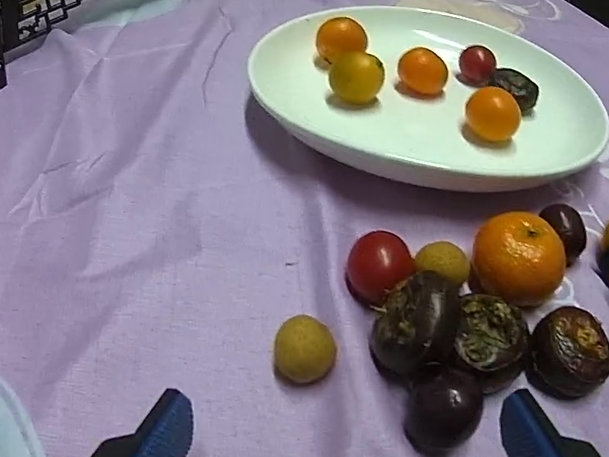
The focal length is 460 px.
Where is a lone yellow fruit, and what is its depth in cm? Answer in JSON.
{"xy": [303, 348], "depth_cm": 16.8}
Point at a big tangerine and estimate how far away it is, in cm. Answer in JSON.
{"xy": [518, 257], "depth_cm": 19.0}
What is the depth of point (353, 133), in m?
0.279
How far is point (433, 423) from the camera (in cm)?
14.9
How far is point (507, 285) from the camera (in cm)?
19.2
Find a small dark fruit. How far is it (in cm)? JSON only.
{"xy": [443, 413], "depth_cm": 14.9}
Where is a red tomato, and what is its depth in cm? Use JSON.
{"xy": [379, 265], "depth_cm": 19.2}
